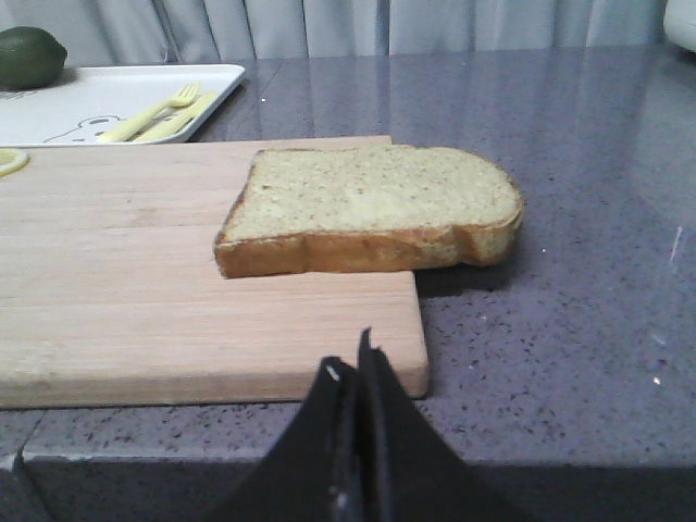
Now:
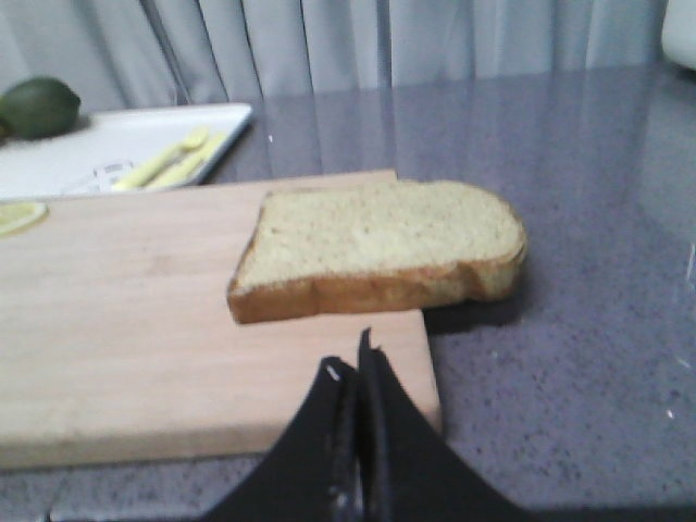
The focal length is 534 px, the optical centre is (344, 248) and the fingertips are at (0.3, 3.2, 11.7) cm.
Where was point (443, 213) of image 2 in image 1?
[439, 178]
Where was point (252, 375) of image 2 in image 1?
[237, 327]
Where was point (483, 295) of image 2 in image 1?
[476, 259]
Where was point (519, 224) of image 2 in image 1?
[516, 192]
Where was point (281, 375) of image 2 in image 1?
[267, 328]
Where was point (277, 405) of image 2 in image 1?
[262, 357]
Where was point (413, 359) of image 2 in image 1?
[403, 318]
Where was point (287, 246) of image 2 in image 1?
[278, 202]
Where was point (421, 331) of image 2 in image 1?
[411, 291]
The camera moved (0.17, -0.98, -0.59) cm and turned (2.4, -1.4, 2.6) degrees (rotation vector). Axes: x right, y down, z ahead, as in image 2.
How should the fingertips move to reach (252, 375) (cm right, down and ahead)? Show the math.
In image 1: (237, 327)
Lens distortion: small
Without the rotation = (237, 327) rotated by (-2.4, 1.4, -2.6) degrees = (254, 354)
Shift in y = 354 - 375 = -21 px
Pixels from centre = 354 - 248 = 106 px
Depth = (focal length * move down - pixels from centre * move ahead) / shift = (534 * (-0.98) - 106 * (-0.59)) / (-21) = (-523.32 - (-62.54)) / (-21) = -460.78 / (-21) = 21.9 cm
Right of the camera = (x - centre x) * depth / focal length = (252 - 344) * 21.9 / 534 = -3.8 cm
Down from the camera = (y - centre y) * depth / focal length = (375 - 248) * 21.9 / 534 = 5.2 cm
Offset = (right, down, depth) - fingertips = (-3.8, 5.2, 21.9) - (0.3, 3.2, 11.7) = (-4.1, 2.0, 10.2) cm
Would closing now pinch that exact spot? no
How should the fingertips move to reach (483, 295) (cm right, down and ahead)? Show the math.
In image 1: (476, 259)
Lens distortion: small
Without the rotation = (476, 259) rotated by (-2.4, 1.4, -2.6) degrees = (491, 275)
Shift in y = 275 - 295 = -20 px
Pixels from centre = 275 - 248 = 27 px
Depth = (focal length * move down - pixels from centre * move ahead) / shift = (534 * (-0.98) - 27 * (-0.59)) / (-20) = (-523.32 - (-15.93)) / (-20) = -507.39 / (-20) = 25.4 cm
Right of the camera = (x - centre x) * depth / focal length = (483 - 344) * 25.4 / 534 = 6.6 cm
Down from the camera = (y - centre y) * depth / focal length = (295 - 248) * 25.4 / 534 = 2.2 cm
Offset = (right, down, depth) - fingertips = (6.6, 2.2, 25.4) - (0.3, 3.2, 11.7) = (6.3, -1.0, 13.7) cm
Would closing now pinch that exact spot? no
